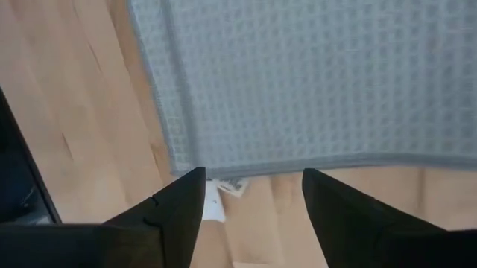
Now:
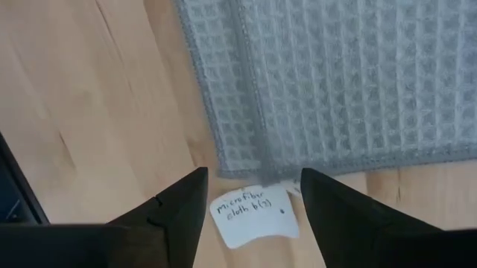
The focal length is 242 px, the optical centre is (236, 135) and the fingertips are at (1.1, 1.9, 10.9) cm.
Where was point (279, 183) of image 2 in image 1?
[211, 181]
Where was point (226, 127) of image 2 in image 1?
[175, 140]
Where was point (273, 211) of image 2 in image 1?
[208, 201]
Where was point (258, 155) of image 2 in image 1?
[194, 159]
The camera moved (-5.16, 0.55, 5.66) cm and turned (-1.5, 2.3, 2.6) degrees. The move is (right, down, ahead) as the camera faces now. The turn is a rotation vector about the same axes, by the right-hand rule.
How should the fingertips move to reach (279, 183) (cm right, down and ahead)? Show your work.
In image 1: (211, 181)
Lens distortion: small
With the camera's turn undone = (211, 181) rotated by (1.5, -2.3, -2.6) degrees = (203, 176)
Shift in x = 203 - 279 = -76 px
Pixels from centre = 203 - 236 = -33 px
Depth = (focal length · move right - pixels from centre · move ahead) / shift = (242 · (-5.16) - (-33) · 5.66) / (-76) = (-1248.72 - (-186.78)) / (-76) = -1061.94 / (-76) = 14.0 cm
Right of the camera = (x - centre x) · depth / focal length = (279 - 236) · 14.0 / 242 = 2.5 cm
Down from the camera = (y - centre y) · depth / focal length = (183 - 135) · 14.0 / 242 = 2.8 cm
From the fingertips = (right, down, depth) - fingertips = (2.5, 2.8, 14.0) - (1.1, 1.9, 10.9) = (1.4, 0.9, 3.1) cm
If I closed now, would that point be between the fingertips? no
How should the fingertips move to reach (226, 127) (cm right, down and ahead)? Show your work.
In image 1: (175, 140)
Lens distortion: small
With the camera's turn undone = (175, 140) rotated by (1.5, -2.3, -2.6) degrees = (165, 137)
Shift in x = 165 - 226 = -61 px
Pixels from centre = 165 - 236 = -71 px
Depth = (focal length · move right - pixels from centre · move ahead) / shift = (242 · (-5.16) - (-71) · 5.66) / (-61) = (-1248.72 - (-401.86)) / (-61) = -846.86 / (-61) = 13.9 cm
Right of the camera = (x - centre x) · depth / focal length = (226 - 236) · 13.9 / 242 = -0.6 cm
Down from the camera = (y - centre y) · depth / focal length = (127 - 135) · 13.9 / 242 = -0.5 cm
From the fingertips = (right, down, depth) - fingertips = (-0.6, -0.5, 13.9) - (1.1, 1.9, 10.9) = (-1.7, -2.4, 3.0) cm
If I closed now, would that point be between the fingertips? no
